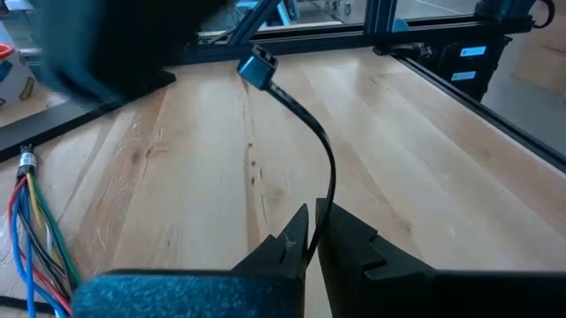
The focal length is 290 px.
Prompt: As the image shows it, is the white label at (28, 158) left or right of the thin black strip at (529, 141)?
Response: Left.

Prompt: i'm wondering: would 7 centimeters forward take the fingertips past the thin black strip at (529, 141)?
Response: No.

Prompt: Would the fingertips go beyond being level with the white label at (28, 158) if the gripper moved 20 centimeters the way it points?
Response: Yes.

